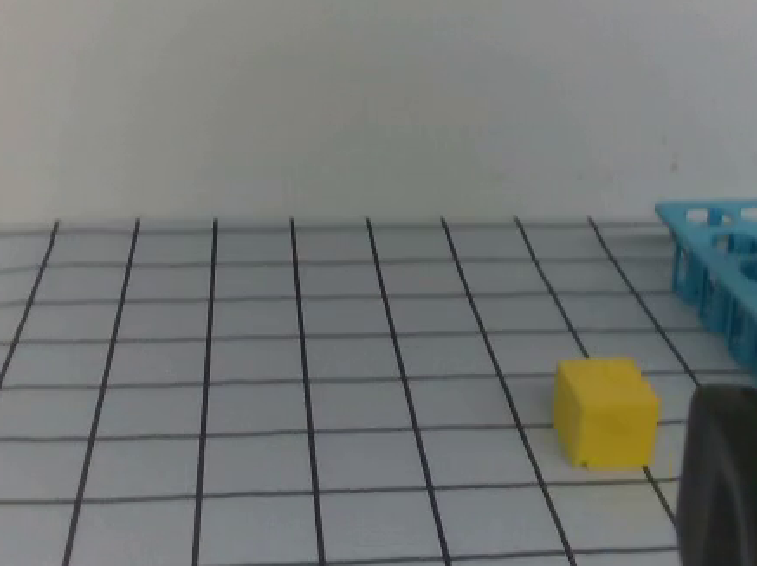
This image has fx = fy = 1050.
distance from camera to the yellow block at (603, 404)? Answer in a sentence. The depth is 487 mm.
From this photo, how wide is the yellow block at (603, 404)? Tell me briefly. Approximately 50 mm.
